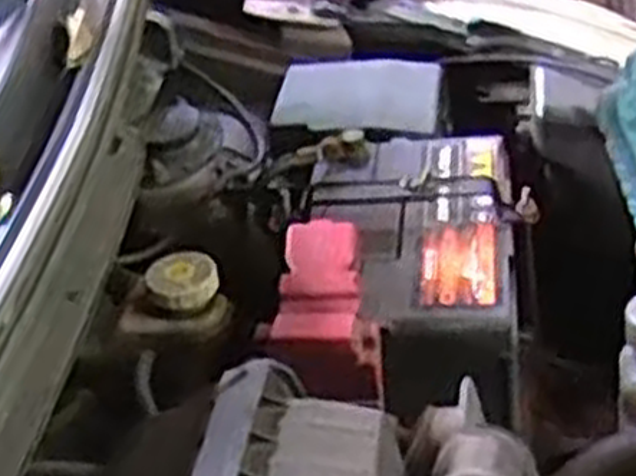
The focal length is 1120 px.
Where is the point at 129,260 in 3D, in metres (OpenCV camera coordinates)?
(-0.158, 0.019, 0.958)

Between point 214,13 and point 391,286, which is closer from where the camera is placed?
point 391,286

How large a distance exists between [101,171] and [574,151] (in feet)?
1.459

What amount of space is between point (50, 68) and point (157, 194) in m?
0.206

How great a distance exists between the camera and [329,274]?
75.1 centimetres

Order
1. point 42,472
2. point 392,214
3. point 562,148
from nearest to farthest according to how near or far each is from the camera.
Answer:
point 42,472 < point 392,214 < point 562,148

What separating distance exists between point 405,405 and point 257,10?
472mm

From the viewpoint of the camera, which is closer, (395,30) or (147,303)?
(147,303)

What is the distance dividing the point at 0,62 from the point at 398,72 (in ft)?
1.281

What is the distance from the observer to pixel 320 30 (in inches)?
43.30

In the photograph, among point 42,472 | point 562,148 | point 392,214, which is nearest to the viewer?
point 42,472

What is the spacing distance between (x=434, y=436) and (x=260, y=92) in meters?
0.508

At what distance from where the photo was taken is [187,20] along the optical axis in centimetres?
108.8

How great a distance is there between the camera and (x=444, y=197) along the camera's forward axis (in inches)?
33.31

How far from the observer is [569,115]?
1.036 m

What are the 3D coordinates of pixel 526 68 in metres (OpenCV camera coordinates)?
(0.199, -0.163, 1.057)

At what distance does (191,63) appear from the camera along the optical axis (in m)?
1.094

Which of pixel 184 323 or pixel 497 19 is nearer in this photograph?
pixel 184 323

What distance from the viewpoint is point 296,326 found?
0.726 meters

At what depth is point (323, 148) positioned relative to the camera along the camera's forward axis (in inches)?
36.57

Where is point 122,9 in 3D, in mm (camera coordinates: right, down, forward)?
(-159, -188, 929)

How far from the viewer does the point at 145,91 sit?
105.6 centimetres

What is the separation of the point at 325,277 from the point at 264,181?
28.1 cm
